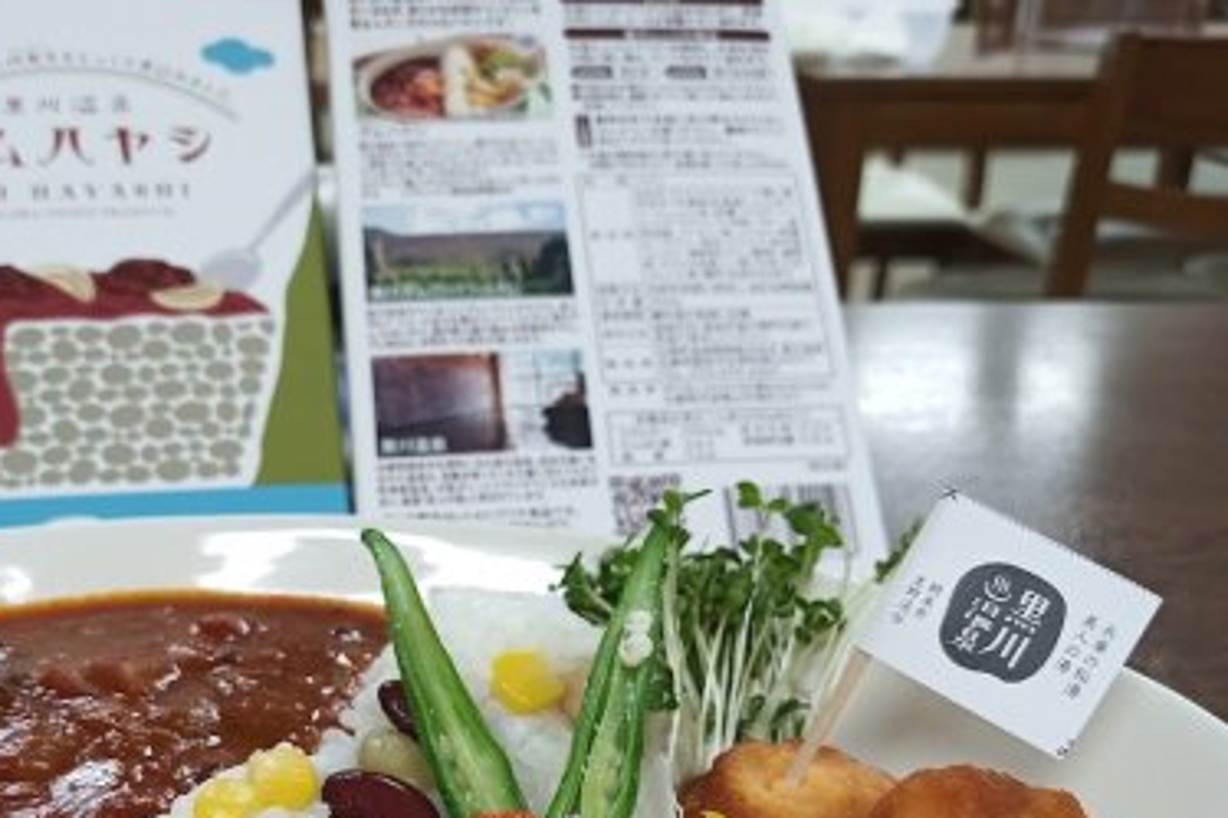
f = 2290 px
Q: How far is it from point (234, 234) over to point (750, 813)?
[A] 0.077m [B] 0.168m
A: B
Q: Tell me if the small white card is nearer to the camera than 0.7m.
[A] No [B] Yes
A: B
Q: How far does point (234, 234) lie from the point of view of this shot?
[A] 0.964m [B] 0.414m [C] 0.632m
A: B
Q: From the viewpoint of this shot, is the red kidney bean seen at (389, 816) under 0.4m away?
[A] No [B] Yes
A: B
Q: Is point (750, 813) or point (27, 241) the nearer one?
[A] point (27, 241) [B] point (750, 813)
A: B
